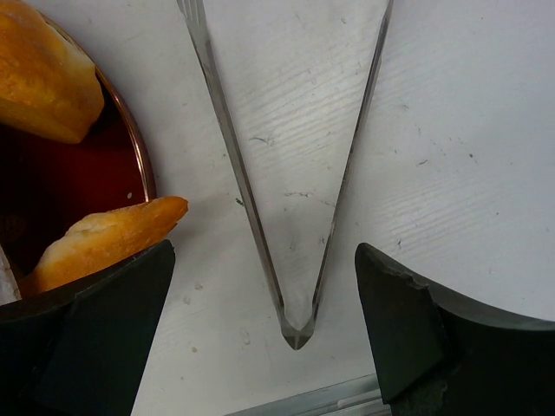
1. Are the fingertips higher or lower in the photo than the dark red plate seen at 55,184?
The fingertips are lower in the photo.
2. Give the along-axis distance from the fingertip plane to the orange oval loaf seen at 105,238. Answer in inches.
Around 1.0 in forward.
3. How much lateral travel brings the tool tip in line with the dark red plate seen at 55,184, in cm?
Looks like 16.8 cm left.
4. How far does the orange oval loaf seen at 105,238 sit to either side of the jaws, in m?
That's 0.090 m left.
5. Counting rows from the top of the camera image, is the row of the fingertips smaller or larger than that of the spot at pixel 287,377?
The row number is smaller for the fingertips.
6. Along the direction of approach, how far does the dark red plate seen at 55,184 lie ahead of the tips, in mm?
Approx. 100 mm.
